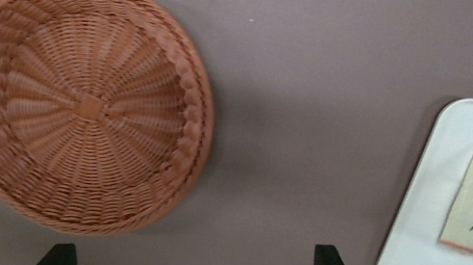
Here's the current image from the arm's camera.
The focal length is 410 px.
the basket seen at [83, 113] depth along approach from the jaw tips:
0.327 m
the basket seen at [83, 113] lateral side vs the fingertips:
Left
